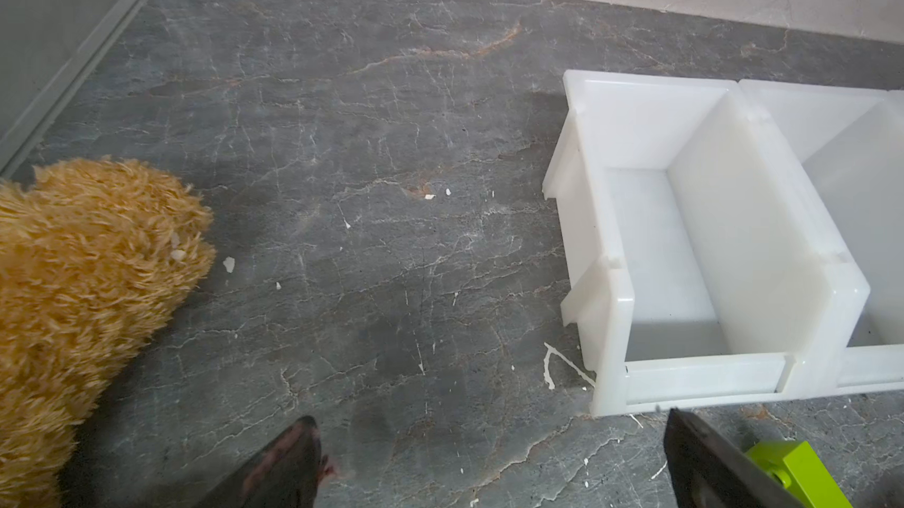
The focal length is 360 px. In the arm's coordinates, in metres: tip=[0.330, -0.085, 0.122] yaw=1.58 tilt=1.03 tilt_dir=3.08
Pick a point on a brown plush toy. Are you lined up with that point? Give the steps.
Brown plush toy: pixel (102, 254)
Spot straight below the gripper: (472, 461)
Offset right in the image ≈ -0.149 m
Offset up in the image ≈ 0.061 m
Image right, in the arm's axes = (cos(yaw), sin(yaw)) = (cos(1.58), sin(1.58)) = (-0.009, 1.000)
Image up, in the arm's axes = (-sin(yaw), cos(yaw)) = (-1.000, -0.009)
Move = offset right × image right + offset up × image up = -0.149 × (-0.009, 1.000) + 0.061 × (-1.000, -0.009) = (-0.060, -0.150) m
Target = tip + move = (0.330, -0.085) + (-0.060, -0.150) = (0.270, -0.235) m
Length of the move = √((-0.060)² + (-0.150)²) = 0.162 m
Lined up (within 0.02 m)? 0.162 ≥ 0.02, so no
